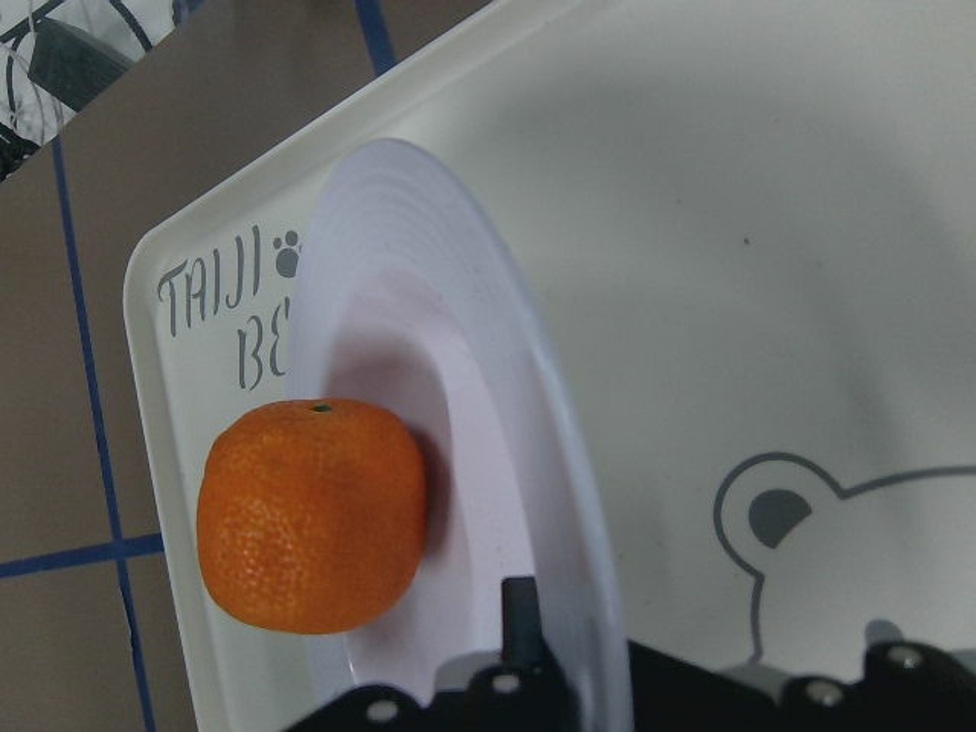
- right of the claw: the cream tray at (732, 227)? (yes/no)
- Yes
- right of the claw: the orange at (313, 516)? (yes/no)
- No
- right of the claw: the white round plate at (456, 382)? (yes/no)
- No
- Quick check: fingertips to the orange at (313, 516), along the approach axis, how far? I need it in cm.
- About 2.9 centimeters along the axis.
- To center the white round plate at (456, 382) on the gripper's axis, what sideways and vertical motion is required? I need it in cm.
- Go 2.2 centimeters left and 5.0 centimeters up.
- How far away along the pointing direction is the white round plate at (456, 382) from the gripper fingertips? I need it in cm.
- It's 4.5 centimeters.
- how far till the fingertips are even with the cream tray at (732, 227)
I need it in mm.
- 44 millimeters forward.
